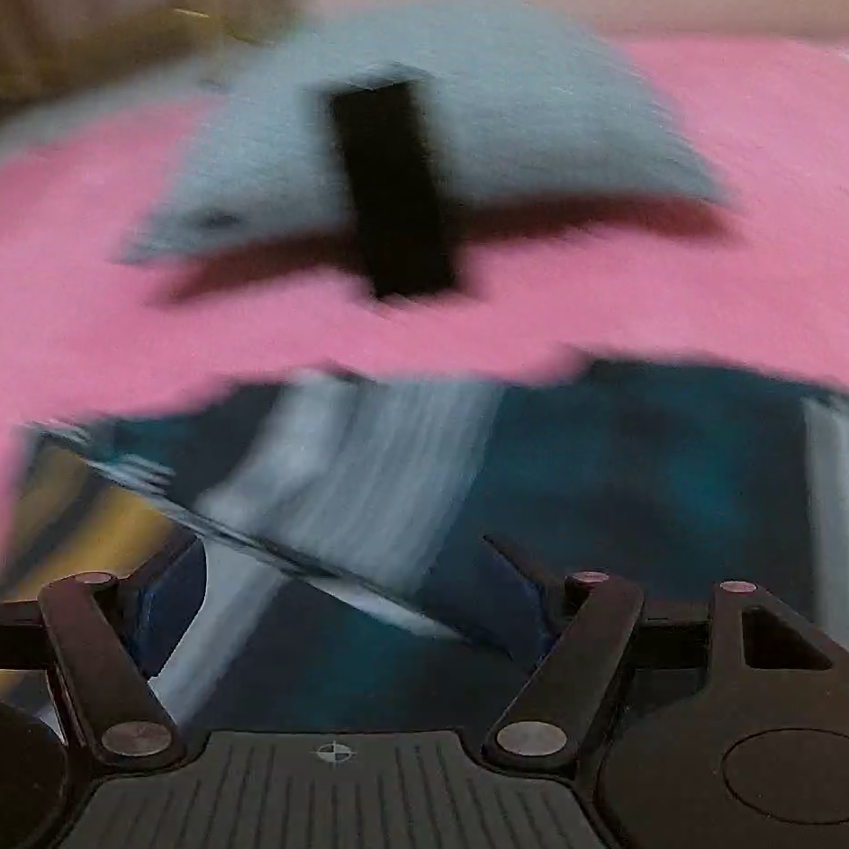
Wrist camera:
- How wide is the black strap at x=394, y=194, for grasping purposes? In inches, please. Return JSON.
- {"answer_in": 2.4}
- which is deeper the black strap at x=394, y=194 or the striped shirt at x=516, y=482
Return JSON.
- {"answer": "black strap"}
